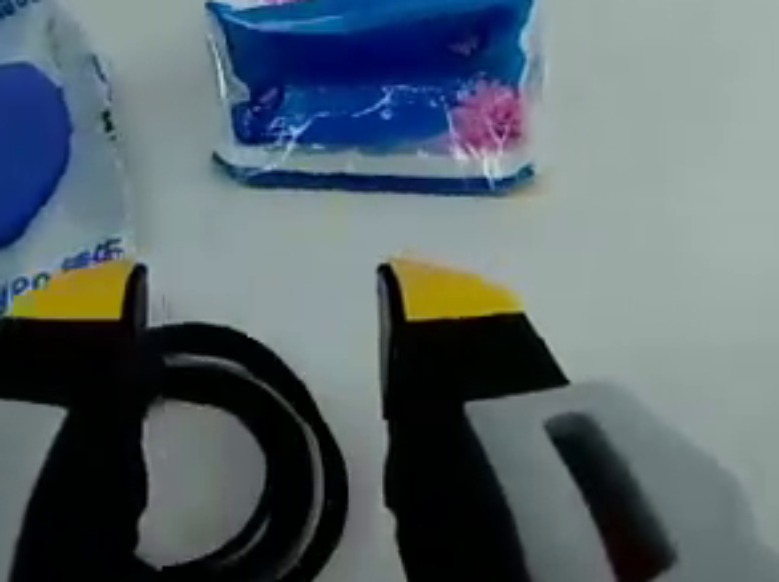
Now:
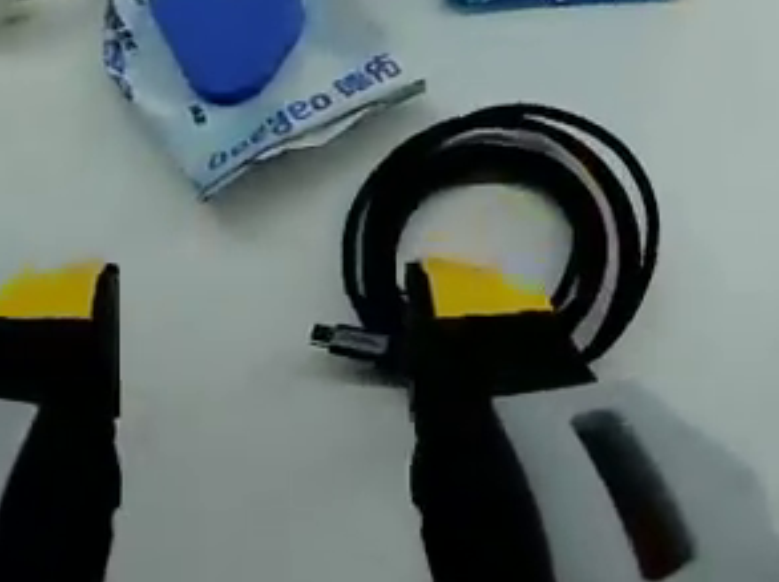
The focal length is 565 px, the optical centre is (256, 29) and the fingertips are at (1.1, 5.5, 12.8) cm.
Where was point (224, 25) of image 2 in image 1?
out of view
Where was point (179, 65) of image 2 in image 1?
out of view
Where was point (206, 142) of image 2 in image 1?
out of view
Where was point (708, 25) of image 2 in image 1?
[560, 224]
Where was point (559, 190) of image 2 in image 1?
[261, 428]
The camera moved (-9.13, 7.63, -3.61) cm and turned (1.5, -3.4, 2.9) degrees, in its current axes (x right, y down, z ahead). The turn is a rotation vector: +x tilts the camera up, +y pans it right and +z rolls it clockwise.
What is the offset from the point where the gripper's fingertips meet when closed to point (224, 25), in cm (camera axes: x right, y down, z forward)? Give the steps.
Same point in image 1: out of view, so can't triangulate
Depth by eye ≈ 28.6 cm
Right of the camera = (x - centre x) × depth / focal length = (224 - 256) × 28.6 / 565 = -1.6 cm
Down from the camera = (y - centre y) × depth / focal length = (25 - 29) × 28.6 / 565 = -0.2 cm
From the fingertips = (right, down, depth) - fingertips = (-1.6, -0.2, 28.6) - (1.1, 5.5, 12.8) = (-2.7, -5.7, 15.8) cm
If I closed now, would that point be between the fingertips? no
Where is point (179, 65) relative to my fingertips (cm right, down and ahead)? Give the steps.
Same point in image 1: out of view, so can't triangulate
Depth by eye ≈ 28.0 cm
Right of the camera = (x - centre x) × depth / focal length = (179 - 256) × 28.0 / 565 = -3.8 cm
Down from the camera = (y - centre y) × depth / focal length = (65 - 29) × 28.0 / 565 = 1.8 cm
From the fingertips = (right, down, depth) - fingertips = (-3.8, 1.8, 28.0) - (1.1, 5.5, 12.8) = (-4.9, -3.7, 15.2) cm
If I closed now, would that point be between the fingertips? no
